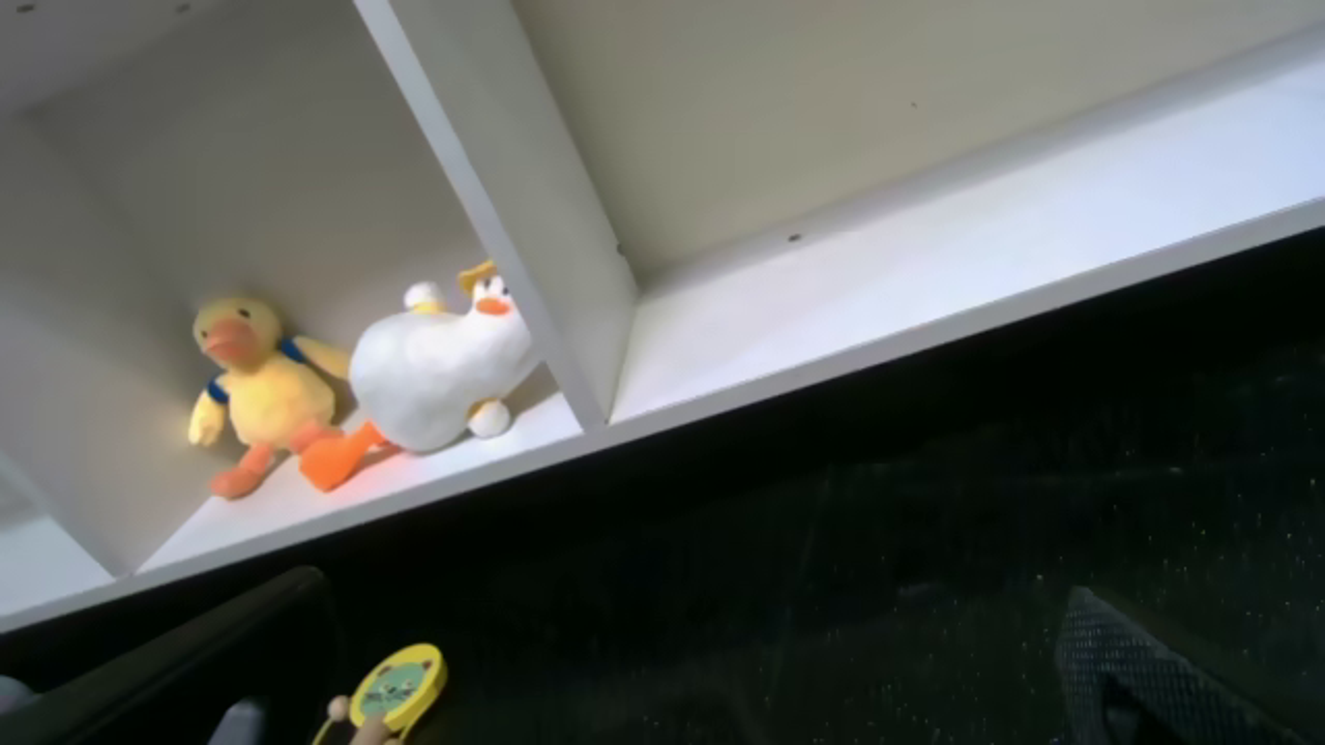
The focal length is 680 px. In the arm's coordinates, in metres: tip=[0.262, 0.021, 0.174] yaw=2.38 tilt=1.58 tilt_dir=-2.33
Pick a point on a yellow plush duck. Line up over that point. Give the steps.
Yellow plush duck: pixel (274, 392)
Going straight down, the gripper lands: below the picture
Error right in the picture ≈ -0.297 m
Error up in the picture ≈ 0.311 m
Picture right, in the arm's axes = (cos(yaw), sin(yaw)) = (cos(2.38), sin(2.38)) = (-0.724, 0.690)
Picture up, in the arm's axes = (-sin(yaw), cos(yaw)) = (-0.690, -0.724)
Move = error right · picture right + error up · picture up = -0.297 · (-0.724, 0.690) + 0.311 · (-0.690, -0.724) = (0.000, -0.430) m
Goal = tip + move = (0.262, 0.021) + (0.000, -0.430) = (0.262, -0.409) m
Length of the move = √(0.000² + (-0.430)²) = 0.430 m
Lined up before moving (within 0.02 m)? 0.430 ≥ 0.02, so no
